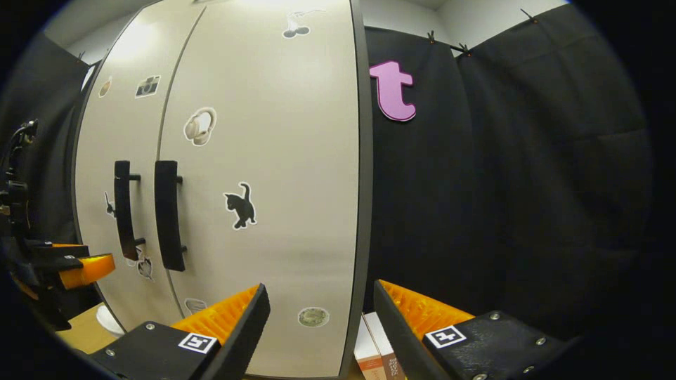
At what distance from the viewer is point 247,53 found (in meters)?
0.227

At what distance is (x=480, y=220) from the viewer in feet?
2.592

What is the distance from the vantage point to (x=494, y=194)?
73.2cm

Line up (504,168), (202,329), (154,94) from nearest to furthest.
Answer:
1. (202,329)
2. (154,94)
3. (504,168)

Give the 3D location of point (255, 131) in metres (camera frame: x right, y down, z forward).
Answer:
(-0.093, -0.075, 0.234)

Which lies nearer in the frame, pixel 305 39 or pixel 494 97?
pixel 305 39

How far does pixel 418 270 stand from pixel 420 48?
1028 mm

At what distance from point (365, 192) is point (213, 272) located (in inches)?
8.74

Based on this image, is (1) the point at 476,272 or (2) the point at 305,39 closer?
(2) the point at 305,39

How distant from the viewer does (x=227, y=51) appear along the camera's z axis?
22.2 cm

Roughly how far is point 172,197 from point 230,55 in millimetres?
220

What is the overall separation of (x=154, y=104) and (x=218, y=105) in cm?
10.5

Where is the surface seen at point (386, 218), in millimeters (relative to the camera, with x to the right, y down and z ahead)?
(157, 104, 712)

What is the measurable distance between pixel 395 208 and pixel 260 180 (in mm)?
557

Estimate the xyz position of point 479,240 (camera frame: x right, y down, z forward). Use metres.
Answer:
(0.590, 0.241, 0.774)

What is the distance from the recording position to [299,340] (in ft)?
0.865

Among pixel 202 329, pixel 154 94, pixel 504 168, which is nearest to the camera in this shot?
pixel 202 329

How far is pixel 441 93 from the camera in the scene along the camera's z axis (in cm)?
75.8

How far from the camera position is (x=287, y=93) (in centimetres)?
24.0

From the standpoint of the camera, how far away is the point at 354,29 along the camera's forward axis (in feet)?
0.835

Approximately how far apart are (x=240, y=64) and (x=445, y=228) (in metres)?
0.818

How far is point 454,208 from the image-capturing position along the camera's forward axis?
759 millimetres

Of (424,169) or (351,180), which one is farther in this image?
(424,169)
